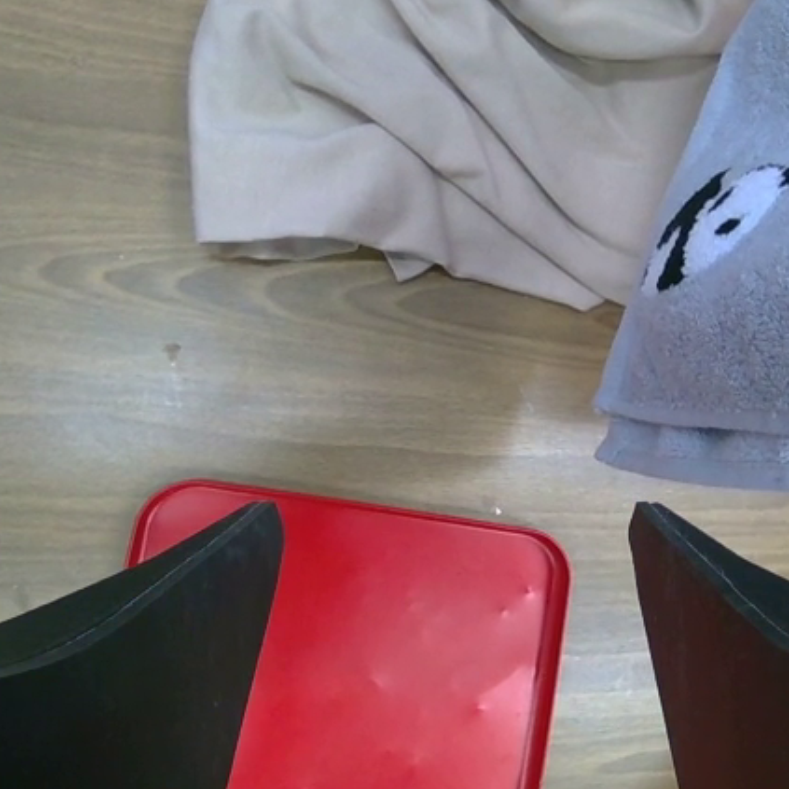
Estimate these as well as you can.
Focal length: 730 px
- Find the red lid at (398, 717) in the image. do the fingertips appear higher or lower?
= higher
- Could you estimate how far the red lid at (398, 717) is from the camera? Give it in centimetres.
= 32
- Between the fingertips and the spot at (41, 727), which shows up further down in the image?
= the spot at (41, 727)
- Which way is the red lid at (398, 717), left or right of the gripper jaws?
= left
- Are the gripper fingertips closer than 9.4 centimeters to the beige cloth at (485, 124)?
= no
